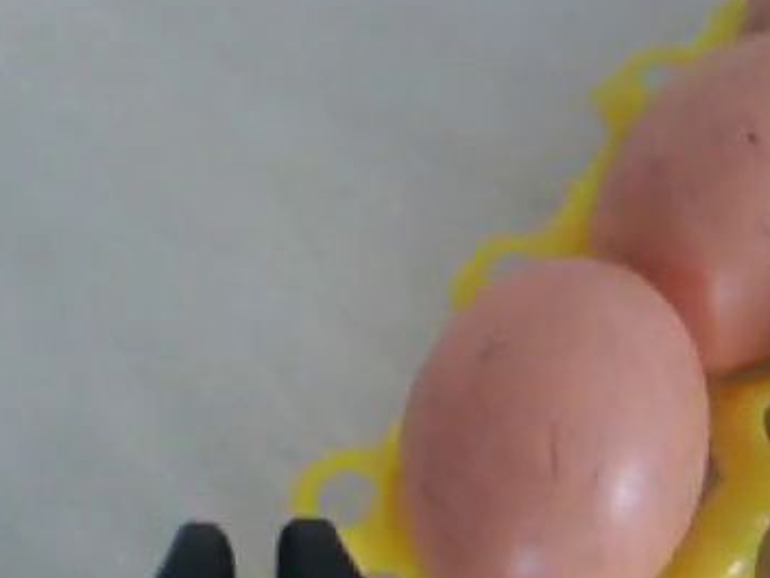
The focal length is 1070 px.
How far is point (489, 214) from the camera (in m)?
0.246
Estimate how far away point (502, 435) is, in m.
0.147
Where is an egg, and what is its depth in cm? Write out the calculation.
Location: (555, 450)
Edge pixels: (402, 451), (707, 451)
Size in the image = 707 - 402 = 305 px
Physical size: about 4.2 cm
Distance from the camera = focal length * physical size / size in the image = 1070 * 4.2 / 305 = 14.7 cm
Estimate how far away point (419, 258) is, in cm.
24.4
